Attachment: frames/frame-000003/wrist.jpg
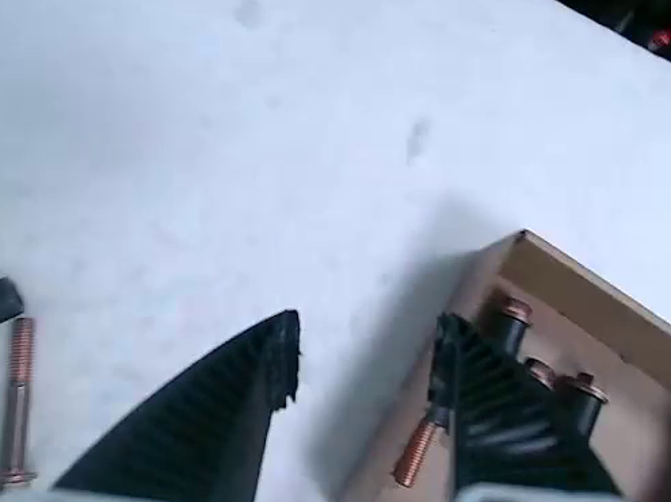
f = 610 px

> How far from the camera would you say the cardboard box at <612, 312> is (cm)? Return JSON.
{"answer_cm": 27.7}
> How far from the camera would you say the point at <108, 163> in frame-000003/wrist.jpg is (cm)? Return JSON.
{"answer_cm": 29.1}
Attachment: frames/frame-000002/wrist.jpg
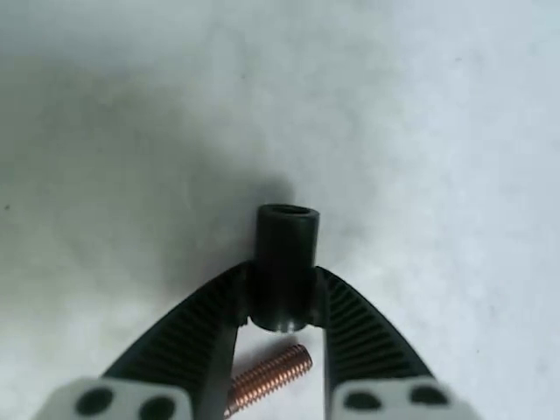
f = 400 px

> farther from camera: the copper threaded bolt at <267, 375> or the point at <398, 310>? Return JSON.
{"answer": "point at <398, 310>"}
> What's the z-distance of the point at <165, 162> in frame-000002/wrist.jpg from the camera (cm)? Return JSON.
{"answer_cm": 11.9}
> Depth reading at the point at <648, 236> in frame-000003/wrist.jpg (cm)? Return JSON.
{"answer_cm": 33.6}
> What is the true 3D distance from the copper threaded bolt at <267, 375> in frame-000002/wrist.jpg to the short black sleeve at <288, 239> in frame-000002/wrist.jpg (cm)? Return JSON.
{"answer_cm": 5.1}
